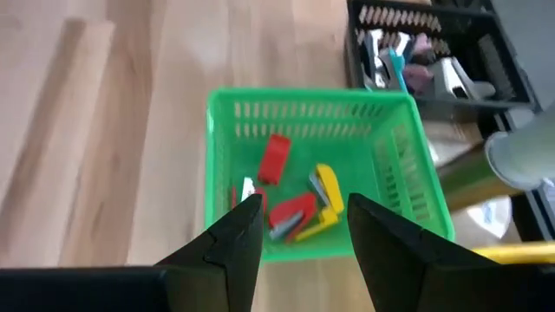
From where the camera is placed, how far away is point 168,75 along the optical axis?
0.257m

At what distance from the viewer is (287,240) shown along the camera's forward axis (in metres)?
0.206

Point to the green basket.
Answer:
(416,216)

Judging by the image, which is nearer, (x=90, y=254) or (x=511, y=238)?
(x=90, y=254)

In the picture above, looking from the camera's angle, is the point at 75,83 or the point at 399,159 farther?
the point at 75,83

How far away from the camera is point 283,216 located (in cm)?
20.4

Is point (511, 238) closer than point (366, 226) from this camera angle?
No

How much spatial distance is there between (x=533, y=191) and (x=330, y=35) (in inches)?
9.44

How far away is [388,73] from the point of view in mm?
261

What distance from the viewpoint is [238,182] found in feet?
0.736

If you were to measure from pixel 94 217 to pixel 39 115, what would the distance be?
0.101 meters

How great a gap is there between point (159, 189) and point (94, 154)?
60 millimetres

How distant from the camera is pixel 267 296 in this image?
19.6 centimetres

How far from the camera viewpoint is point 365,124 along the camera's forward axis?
0.772 feet

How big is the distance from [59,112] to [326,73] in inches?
9.40

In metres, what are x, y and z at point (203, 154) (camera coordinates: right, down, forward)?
(-0.066, -0.002, 0.231)

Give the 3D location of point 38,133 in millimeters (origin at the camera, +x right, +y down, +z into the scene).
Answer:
(-193, -19, 218)

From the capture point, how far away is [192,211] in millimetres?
212
